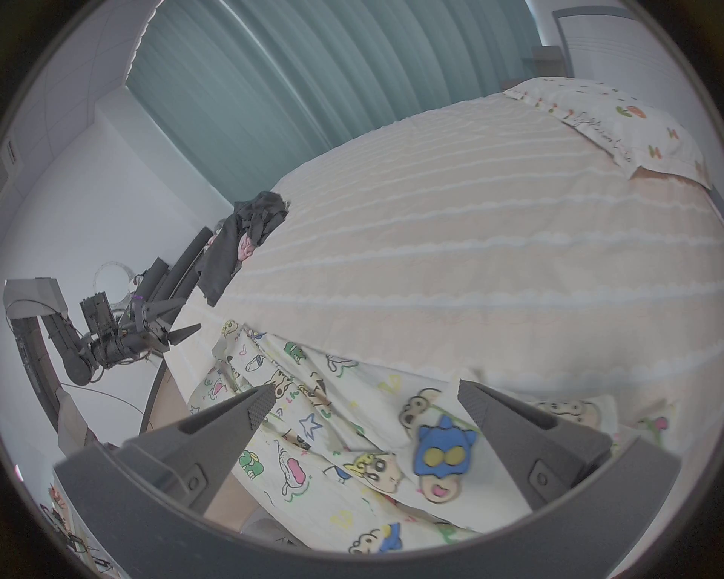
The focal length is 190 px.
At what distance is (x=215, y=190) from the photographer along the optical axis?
193.9cm

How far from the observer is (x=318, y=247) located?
383mm

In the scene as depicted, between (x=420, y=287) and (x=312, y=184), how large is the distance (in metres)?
0.713

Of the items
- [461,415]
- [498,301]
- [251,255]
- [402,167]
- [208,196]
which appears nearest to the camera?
[461,415]

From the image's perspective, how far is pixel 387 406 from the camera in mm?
156

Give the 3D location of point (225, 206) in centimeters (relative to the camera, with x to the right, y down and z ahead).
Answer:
(-175.1, -107.8, 208.5)

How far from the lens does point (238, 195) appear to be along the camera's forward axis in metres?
2.002

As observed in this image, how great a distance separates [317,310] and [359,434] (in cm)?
17.8

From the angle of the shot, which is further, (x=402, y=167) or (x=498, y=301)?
(x=402, y=167)

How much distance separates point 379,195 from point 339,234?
0.126m

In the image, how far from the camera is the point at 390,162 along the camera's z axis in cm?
48.6

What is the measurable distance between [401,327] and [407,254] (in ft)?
0.343

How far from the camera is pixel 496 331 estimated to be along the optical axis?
0.153 m

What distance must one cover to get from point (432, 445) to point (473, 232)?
0.767 feet

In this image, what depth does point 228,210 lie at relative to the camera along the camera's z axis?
6.962 feet

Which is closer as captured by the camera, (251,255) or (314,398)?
(314,398)

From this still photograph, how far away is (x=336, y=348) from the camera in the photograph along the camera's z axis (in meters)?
0.228

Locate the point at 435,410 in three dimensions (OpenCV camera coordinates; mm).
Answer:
(50, 82, 115)

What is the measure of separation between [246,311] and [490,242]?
0.461 metres

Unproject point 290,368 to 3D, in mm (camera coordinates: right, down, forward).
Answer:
(-87, 96, 223)

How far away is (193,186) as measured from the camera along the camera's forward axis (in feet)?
5.610

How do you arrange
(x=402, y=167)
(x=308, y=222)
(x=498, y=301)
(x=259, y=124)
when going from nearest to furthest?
(x=498, y=301) < (x=402, y=167) < (x=308, y=222) < (x=259, y=124)

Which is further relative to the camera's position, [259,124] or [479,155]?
[259,124]
